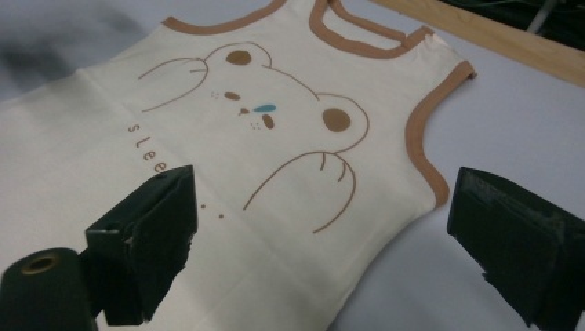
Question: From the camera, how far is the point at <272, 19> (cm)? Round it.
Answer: 30

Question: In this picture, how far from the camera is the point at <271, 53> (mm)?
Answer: 268

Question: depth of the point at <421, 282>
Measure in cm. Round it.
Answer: 15

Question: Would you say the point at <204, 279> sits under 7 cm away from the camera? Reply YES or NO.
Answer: NO

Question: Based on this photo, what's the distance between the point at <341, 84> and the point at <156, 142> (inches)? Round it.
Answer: 6

